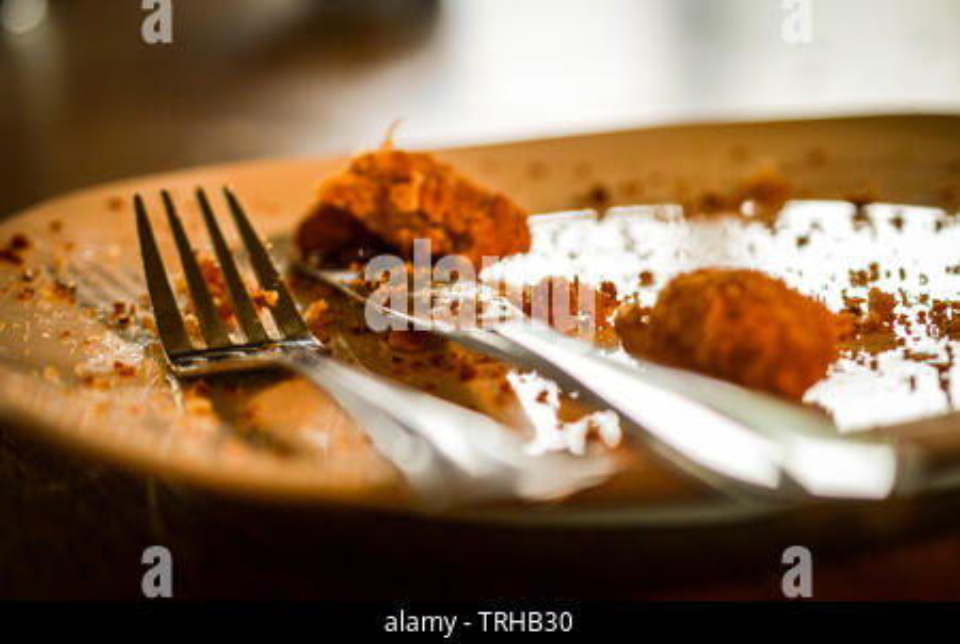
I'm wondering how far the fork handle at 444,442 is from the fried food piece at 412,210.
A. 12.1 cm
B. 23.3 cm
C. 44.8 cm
A
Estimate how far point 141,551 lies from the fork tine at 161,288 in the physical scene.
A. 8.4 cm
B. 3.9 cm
A
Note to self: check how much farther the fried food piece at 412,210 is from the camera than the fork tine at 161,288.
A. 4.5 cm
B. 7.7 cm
A
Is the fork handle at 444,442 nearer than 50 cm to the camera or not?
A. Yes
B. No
A
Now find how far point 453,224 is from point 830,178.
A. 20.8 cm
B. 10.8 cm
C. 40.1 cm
B
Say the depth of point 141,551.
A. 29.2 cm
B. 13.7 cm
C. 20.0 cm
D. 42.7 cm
C
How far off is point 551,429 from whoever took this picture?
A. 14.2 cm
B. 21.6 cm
B
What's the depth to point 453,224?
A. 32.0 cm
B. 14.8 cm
A
